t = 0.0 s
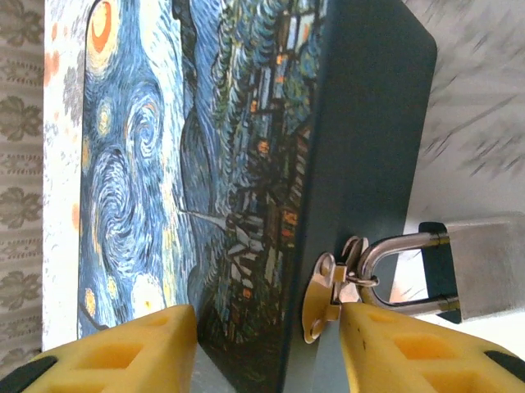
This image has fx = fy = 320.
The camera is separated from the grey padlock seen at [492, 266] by 99 mm.
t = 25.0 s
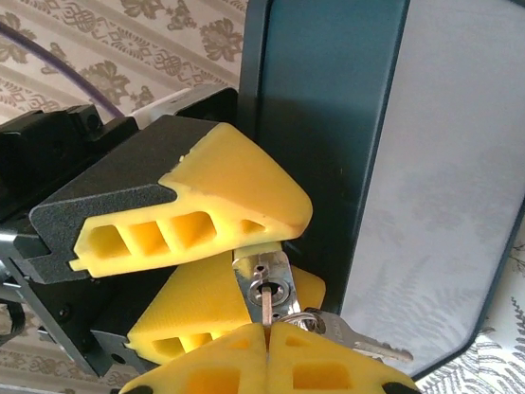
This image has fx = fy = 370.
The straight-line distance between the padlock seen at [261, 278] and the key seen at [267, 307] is 8 mm.
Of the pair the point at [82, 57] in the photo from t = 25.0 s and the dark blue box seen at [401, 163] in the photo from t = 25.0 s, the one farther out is the point at [82, 57] in the photo from t = 25.0 s.
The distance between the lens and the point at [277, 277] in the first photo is 70 mm.
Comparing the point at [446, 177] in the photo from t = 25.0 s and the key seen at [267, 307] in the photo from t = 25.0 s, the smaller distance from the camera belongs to the key seen at [267, 307] in the photo from t = 25.0 s.
